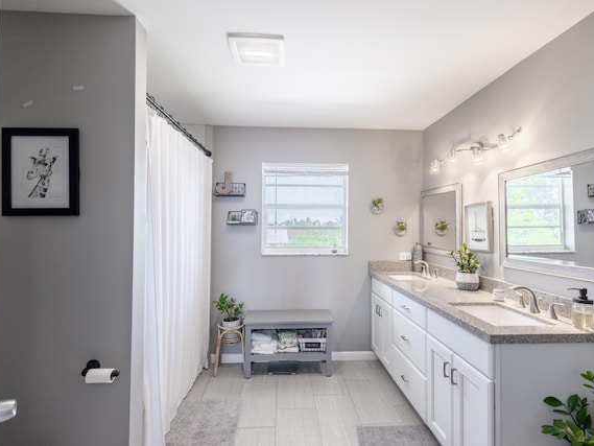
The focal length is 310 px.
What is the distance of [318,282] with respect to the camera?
3374mm

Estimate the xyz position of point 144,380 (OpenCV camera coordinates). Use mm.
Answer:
(-888, 920, 1810)

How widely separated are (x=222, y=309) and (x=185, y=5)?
98.7 inches

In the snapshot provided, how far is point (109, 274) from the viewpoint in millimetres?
1562

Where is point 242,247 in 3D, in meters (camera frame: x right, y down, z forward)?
(-0.59, 0.26, 3.34)

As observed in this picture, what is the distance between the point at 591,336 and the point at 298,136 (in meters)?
2.84

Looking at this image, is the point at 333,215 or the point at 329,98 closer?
the point at 329,98

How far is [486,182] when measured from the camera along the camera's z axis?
2390 millimetres

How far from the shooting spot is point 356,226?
343cm

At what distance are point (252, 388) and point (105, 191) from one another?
2.14 meters

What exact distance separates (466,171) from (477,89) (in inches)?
26.2

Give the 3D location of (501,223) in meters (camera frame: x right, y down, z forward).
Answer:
(1.49, 0.00, 2.20)

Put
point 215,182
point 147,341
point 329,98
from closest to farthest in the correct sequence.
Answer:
point 147,341
point 329,98
point 215,182

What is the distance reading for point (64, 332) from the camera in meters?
1.53

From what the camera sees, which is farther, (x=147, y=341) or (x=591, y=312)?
(x=147, y=341)

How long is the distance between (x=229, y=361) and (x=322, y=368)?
994 mm

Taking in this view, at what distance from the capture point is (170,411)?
226 cm

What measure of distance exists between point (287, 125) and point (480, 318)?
253 centimetres

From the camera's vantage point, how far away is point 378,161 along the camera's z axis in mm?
3450

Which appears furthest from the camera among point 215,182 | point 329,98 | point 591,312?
point 215,182

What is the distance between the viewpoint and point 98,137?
1566 millimetres

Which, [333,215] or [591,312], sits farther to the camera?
[333,215]

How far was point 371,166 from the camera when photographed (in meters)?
3.44
